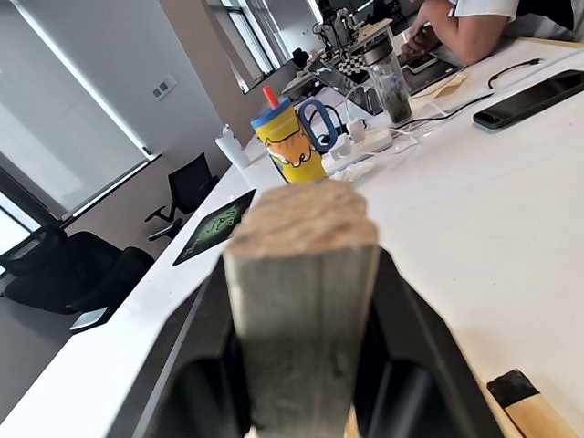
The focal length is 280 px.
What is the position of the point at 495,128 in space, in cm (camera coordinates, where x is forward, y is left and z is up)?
(43.8, -31.3, 16.4)

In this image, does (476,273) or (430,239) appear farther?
(430,239)

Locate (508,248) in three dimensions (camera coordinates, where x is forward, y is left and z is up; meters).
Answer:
(0.278, -0.211, -0.017)

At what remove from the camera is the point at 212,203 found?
3.499ft

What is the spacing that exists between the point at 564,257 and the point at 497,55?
2.137 feet

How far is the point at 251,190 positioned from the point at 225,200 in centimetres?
13.6

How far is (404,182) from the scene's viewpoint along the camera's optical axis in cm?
46.9

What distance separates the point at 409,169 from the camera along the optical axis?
0.493 meters

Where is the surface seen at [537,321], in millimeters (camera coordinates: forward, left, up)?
(218, -189, -71)

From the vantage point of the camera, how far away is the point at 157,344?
2.38 inches

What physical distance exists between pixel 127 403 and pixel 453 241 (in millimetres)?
344

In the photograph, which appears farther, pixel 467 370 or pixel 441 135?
pixel 441 135

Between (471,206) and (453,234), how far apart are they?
0.050 metres

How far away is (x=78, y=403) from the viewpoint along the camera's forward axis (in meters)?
0.495

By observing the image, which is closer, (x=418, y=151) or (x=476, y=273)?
(x=476, y=273)

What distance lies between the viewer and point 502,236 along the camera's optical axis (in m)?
0.292

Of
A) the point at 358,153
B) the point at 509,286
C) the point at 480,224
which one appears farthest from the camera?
the point at 358,153

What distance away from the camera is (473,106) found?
538 mm

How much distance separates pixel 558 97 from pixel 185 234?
97.1cm

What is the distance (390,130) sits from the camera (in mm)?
619

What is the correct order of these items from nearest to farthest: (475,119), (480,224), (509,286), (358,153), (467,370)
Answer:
1. (467,370)
2. (509,286)
3. (480,224)
4. (475,119)
5. (358,153)

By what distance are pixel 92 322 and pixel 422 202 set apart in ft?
2.854

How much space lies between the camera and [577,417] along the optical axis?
0.547ft
